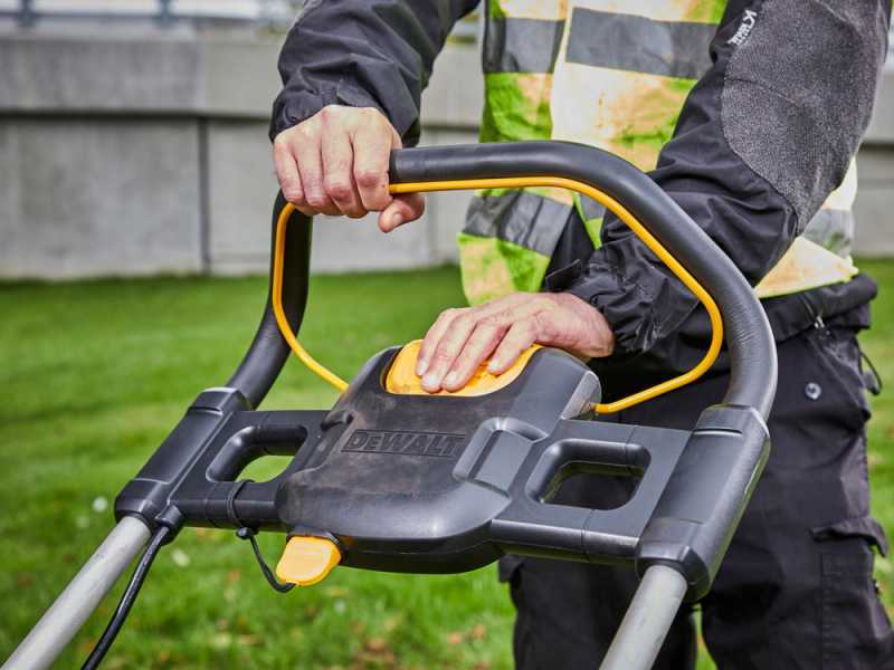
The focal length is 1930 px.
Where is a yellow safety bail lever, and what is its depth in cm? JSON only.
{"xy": [523, 183], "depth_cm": 152.1}
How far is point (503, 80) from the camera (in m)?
2.006
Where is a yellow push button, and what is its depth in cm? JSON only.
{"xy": [472, 388], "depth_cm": 151.0}
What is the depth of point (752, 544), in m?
1.922
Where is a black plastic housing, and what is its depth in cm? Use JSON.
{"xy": [486, 437], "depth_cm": 146.5}
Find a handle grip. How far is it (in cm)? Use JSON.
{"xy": [587, 172], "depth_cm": 149.6}
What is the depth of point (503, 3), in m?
1.981
